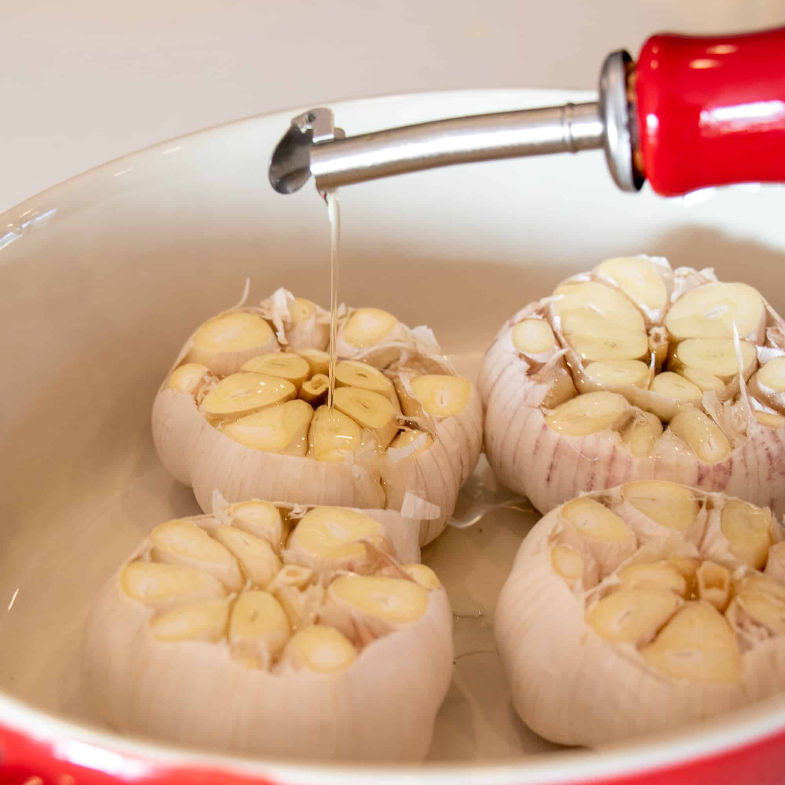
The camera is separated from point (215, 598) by 10.0 in.
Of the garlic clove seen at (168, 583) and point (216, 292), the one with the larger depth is point (216, 292).
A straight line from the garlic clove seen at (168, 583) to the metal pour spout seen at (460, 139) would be 3.6 in long.
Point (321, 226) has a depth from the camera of 14.3 in.
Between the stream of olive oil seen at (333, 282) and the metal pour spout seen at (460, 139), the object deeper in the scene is the stream of olive oil.
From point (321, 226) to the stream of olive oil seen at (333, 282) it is 2.1 in.
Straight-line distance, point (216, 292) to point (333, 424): 2.9 in.
